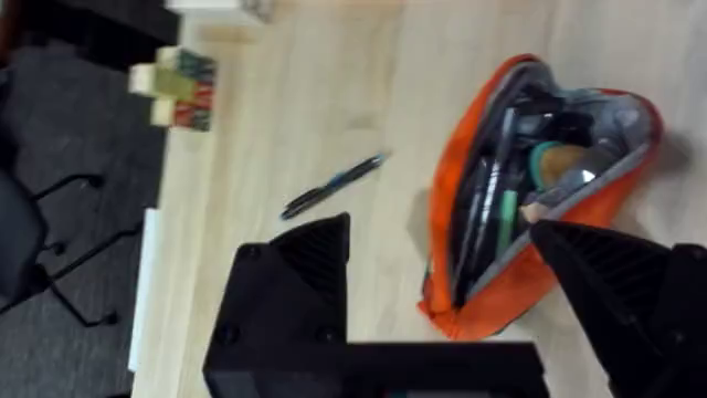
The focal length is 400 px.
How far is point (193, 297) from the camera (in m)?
0.513
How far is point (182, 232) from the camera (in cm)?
52.6
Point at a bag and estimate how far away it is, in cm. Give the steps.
Location: (519, 199)
Opposite edges: (434, 323), (590, 89)
Apparent size = √((590 - 434)² + (323 - 89)²) = 281 px
Actual size ≈ 20.5 cm
Distance from the camera = focal length · actual size / apparent size = 400 · 20.5 / 281 = 29.2 cm
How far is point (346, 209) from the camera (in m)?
0.422
